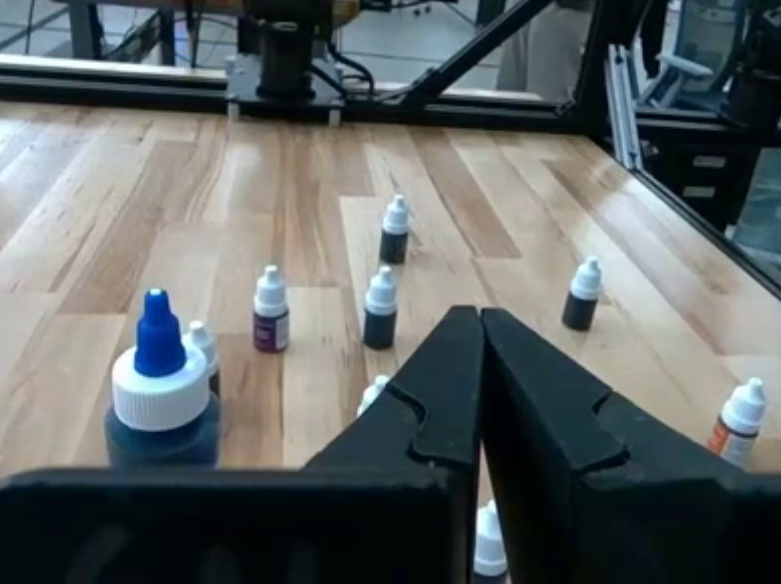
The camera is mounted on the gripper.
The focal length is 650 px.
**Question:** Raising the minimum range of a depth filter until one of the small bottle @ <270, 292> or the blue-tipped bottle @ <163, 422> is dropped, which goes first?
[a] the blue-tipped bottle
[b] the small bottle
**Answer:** [a]

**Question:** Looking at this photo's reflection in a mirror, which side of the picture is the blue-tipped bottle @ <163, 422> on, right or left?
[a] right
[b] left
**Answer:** [a]

